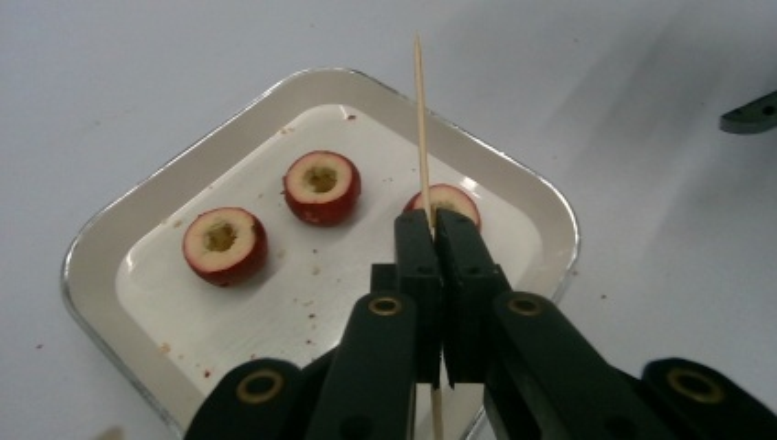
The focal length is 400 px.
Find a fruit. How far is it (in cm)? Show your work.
Location: (224, 237)
Endpoints: (182, 246), (266, 246)
Size in pixels = 266 - 182 = 84 px
Real size ≈ 2.9 cm
Depth = focal length · real size / size in pixels = 400 · 2.9 / 84 = 13.8 cm
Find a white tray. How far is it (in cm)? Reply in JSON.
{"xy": [178, 329], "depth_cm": 14.4}
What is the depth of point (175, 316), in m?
0.146
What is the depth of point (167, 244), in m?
0.161
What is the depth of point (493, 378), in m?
0.071
